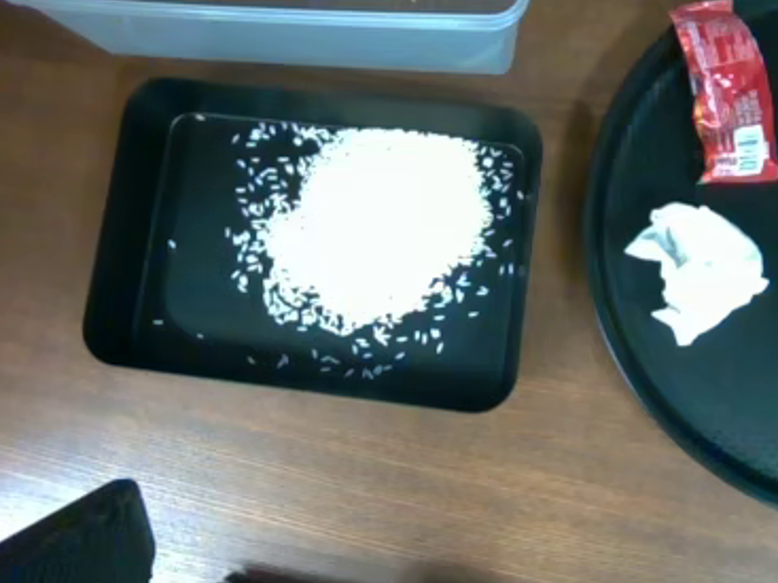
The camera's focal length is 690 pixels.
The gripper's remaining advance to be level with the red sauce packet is thirty-seven centimetres.
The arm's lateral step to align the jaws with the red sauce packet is fifteen centimetres to the right.
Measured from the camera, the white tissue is forty-two centimetres away.
